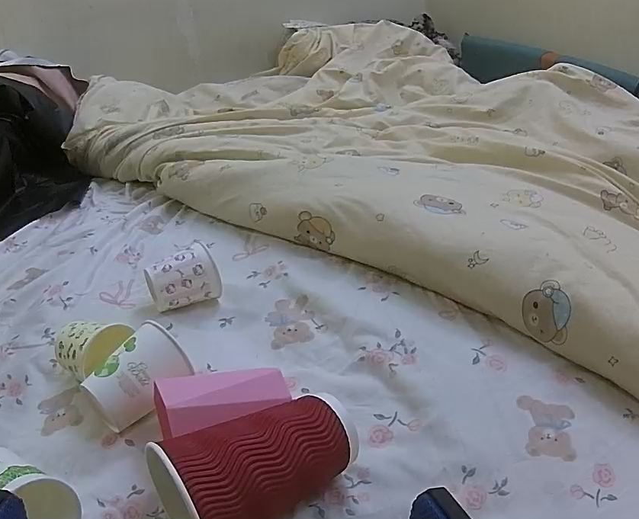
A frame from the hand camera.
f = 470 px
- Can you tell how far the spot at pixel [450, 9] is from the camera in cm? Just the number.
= 153.0
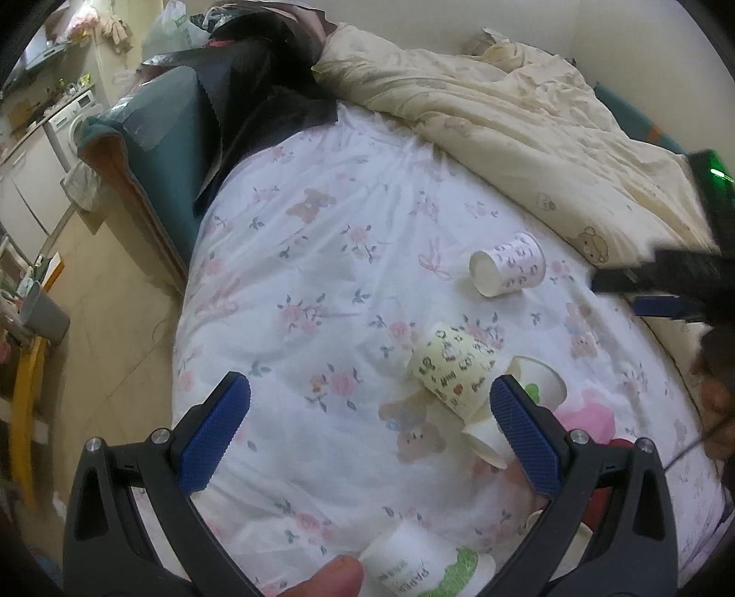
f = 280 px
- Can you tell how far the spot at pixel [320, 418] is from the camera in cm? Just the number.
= 22.3
